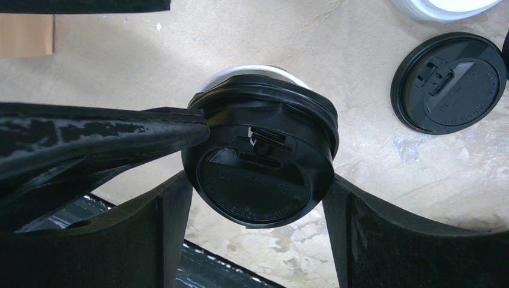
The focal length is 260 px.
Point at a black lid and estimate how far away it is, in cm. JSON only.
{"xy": [448, 87], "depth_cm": 22.3}
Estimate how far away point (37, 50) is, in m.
0.246
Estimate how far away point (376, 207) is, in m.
0.090
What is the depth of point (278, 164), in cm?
11.9
